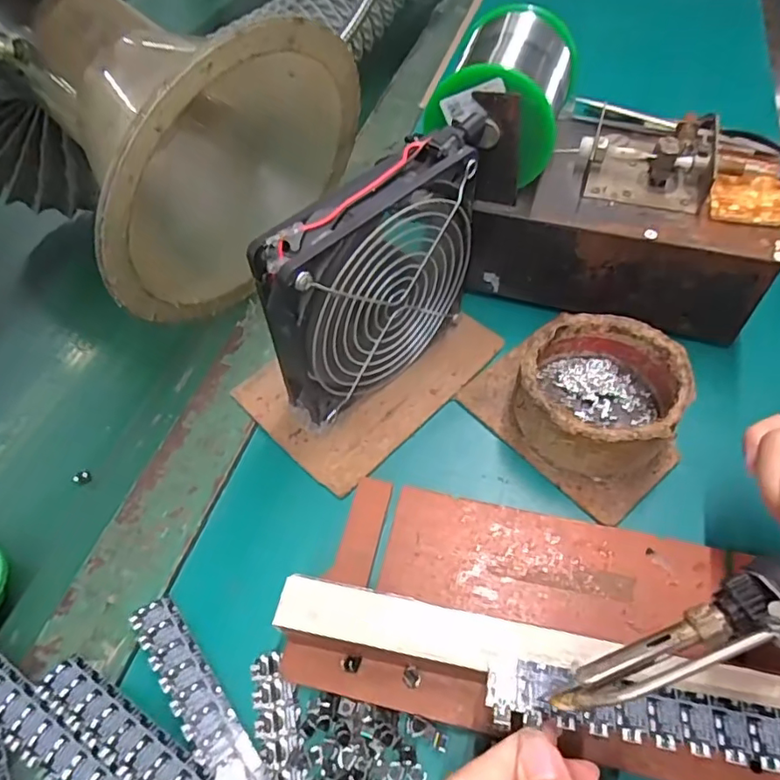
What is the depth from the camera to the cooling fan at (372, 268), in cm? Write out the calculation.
Edges: (258, 296), (497, 138)
True span across the view: about 14.9 cm
Span in pixels = sqrt((497 - 258)^2 + (296 - 138)^2) = 287 px
Focal length: about 560 px
Distance = focal length * true span / span in pixels = 560 * 14.9 / 287 = 29.1 cm
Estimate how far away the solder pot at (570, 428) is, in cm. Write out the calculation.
Edges: (512, 394), (695, 394)
True span across the view: about 9.8 cm
Span in pixels = 695 - 512 = 183 px
Distance = focal length * true span / span in pixels = 560 * 9.8 / 183 = 30.0 cm
